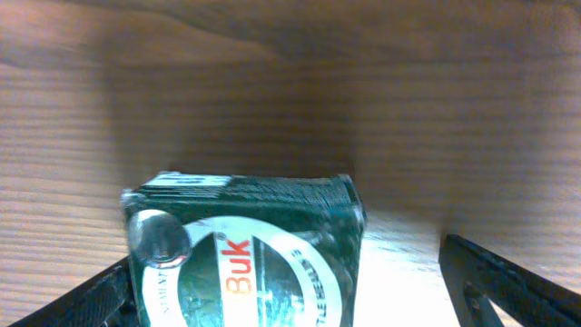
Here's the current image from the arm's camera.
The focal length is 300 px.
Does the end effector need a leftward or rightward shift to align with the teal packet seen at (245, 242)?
left
